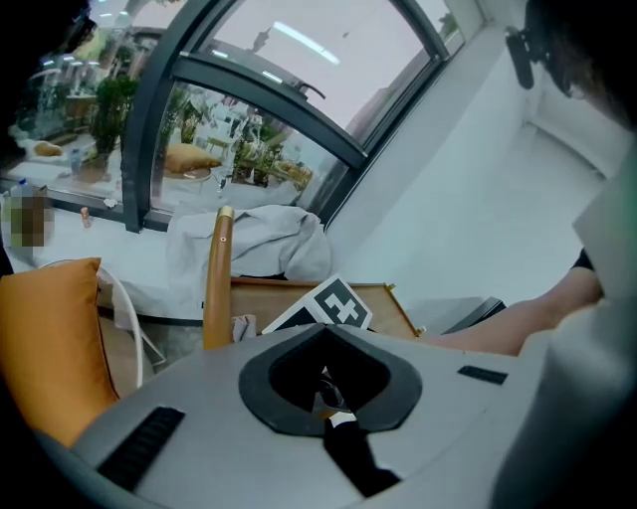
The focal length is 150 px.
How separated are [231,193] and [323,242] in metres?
0.568

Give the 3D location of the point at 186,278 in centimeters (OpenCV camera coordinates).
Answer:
(-48.5, 9.6, 43.4)

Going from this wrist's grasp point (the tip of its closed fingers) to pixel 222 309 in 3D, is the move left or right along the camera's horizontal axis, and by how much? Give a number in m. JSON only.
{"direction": "left", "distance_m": 0.105}

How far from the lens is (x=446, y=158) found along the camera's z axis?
1.462ft

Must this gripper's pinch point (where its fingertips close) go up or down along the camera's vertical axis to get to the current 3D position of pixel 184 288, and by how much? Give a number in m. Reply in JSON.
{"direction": "down", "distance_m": 0.078}

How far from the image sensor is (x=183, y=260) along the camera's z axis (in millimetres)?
445

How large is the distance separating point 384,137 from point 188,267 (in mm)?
990

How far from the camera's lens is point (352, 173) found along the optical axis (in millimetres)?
700

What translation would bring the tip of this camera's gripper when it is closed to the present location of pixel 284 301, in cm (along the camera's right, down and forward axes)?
(-9.1, 5.8, 21.5)

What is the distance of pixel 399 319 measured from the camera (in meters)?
0.536

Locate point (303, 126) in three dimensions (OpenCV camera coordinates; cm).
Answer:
(-6.7, -47.8, 47.0)

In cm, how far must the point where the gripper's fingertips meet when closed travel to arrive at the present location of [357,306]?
4.7

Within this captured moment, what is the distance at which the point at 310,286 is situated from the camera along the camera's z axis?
39.5 centimetres

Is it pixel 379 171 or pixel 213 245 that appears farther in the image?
pixel 379 171

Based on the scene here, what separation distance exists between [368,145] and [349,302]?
2.425 ft

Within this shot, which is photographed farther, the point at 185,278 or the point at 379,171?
the point at 379,171

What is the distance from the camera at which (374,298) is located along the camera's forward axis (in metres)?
0.546

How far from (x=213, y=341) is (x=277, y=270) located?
432mm

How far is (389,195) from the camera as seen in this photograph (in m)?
0.565

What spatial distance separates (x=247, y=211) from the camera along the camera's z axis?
0.589 metres

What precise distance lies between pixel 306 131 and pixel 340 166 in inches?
13.04

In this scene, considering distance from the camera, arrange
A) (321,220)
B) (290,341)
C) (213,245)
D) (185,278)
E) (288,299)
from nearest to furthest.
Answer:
(290,341), (213,245), (288,299), (185,278), (321,220)

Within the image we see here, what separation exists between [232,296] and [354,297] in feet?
0.773

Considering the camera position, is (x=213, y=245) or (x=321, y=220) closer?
(x=213, y=245)

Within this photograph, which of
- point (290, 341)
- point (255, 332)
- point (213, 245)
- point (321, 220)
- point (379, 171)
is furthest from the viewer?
point (321, 220)

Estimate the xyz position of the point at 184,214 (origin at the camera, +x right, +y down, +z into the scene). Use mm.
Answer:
(-614, -173, 530)

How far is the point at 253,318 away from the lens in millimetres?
225
